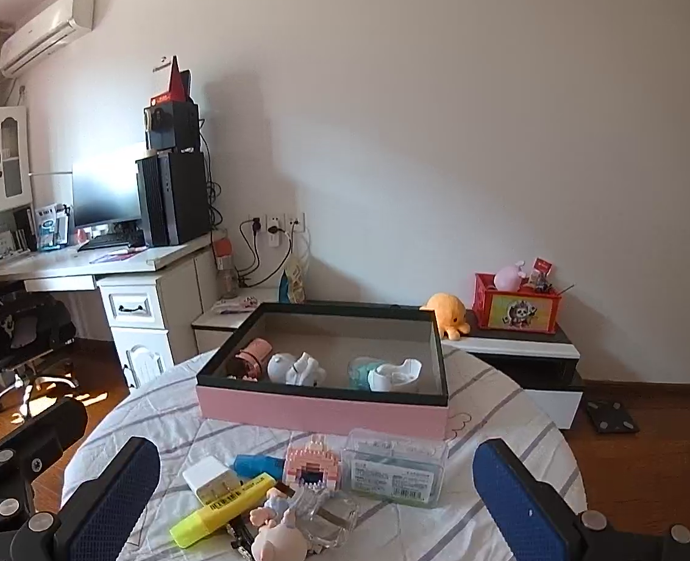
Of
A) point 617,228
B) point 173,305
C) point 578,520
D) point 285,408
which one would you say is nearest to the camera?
point 578,520

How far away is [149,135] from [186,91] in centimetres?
25.9

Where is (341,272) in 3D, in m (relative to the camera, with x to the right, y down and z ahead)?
(-0.014, -0.036, 1.629)

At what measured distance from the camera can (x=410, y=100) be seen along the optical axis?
4.561ft

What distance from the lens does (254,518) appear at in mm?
232

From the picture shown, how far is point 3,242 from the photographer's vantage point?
1.66m

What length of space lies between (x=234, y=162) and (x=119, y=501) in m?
1.66

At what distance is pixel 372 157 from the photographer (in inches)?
58.24

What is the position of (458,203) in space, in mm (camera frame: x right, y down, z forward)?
(464, -320, 1472)

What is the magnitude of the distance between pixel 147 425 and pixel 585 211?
5.560 feet

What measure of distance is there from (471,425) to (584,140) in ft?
4.91

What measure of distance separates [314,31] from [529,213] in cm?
117.6

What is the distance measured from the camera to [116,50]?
1470 millimetres

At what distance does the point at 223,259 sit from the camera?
1.55m

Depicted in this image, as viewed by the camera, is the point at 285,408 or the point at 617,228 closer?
the point at 285,408

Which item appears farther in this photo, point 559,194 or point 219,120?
point 219,120

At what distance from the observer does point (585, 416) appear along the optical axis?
1393mm

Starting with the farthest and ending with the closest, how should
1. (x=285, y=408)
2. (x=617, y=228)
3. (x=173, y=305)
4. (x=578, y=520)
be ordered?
(x=617, y=228)
(x=173, y=305)
(x=285, y=408)
(x=578, y=520)

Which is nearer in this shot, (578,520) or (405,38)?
(578,520)

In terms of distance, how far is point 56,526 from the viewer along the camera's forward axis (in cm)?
4.9

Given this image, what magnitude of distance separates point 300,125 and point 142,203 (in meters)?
0.71

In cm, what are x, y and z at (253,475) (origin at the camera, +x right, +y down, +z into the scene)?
(-8.5, 18.2, 31.2)

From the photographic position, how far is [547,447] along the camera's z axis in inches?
13.32
